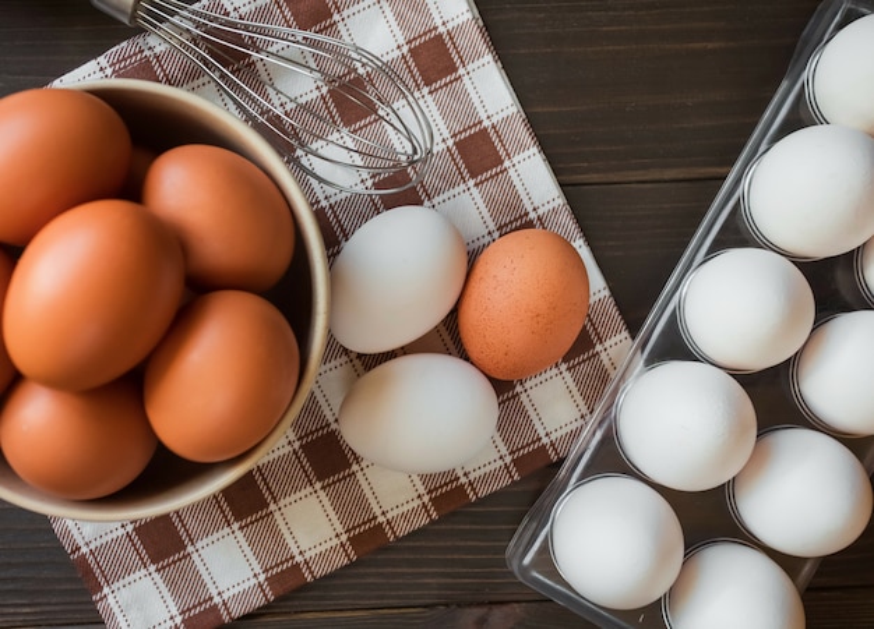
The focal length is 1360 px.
the brown egg at (x=221, y=375) span across (mm):
43
the white egg on napkin at (x=419, y=413)_width (mm):
42
the white egg on napkin at (x=419, y=413) vs the brown egg at (x=221, y=375) farther:
white egg on napkin
straight-line distance the brown egg at (x=221, y=375) to the white egg on napkin at (x=419, y=413) (mm):
93
